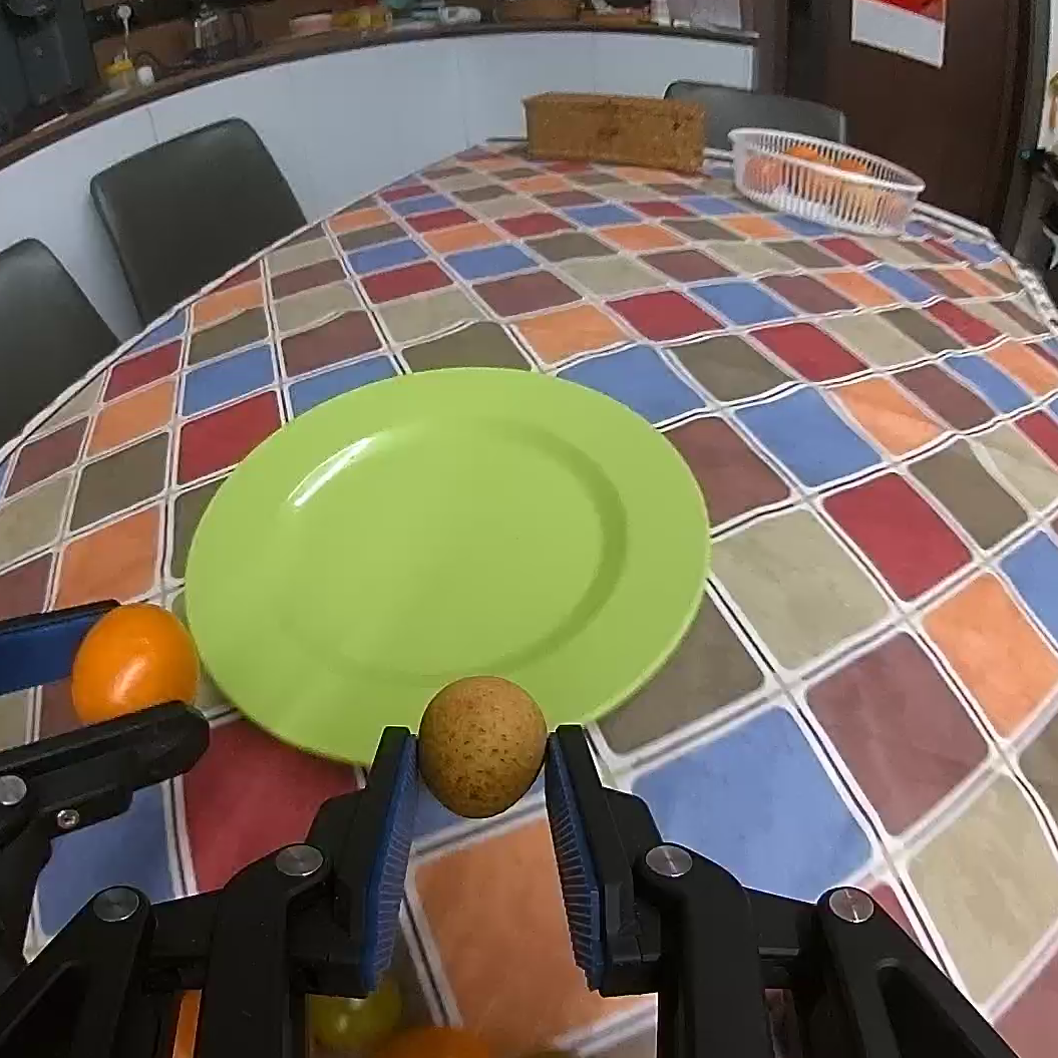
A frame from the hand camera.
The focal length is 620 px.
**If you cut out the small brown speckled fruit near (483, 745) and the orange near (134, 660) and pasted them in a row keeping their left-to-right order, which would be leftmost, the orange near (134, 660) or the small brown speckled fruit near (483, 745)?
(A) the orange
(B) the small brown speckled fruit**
(A)

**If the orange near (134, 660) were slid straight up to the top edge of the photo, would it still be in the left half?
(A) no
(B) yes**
(B)

